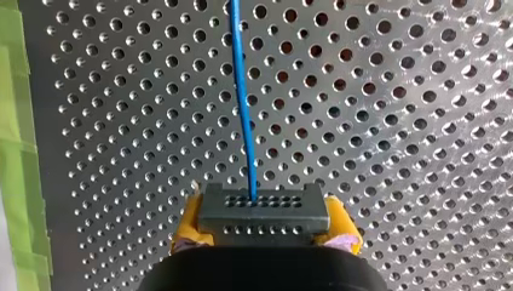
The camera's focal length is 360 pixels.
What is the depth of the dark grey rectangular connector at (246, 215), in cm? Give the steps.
Actual size ≈ 4.0 cm
Opposite edges: (199, 215), (327, 215)
Apparent size = 327 − 199 = 128 px
Distance = focal length × actual size ÷ apparent size = 360 × 4.0 ÷ 128 = 11.2 cm
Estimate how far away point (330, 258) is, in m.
0.08
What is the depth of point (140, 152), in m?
0.30
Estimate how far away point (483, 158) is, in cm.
26.3
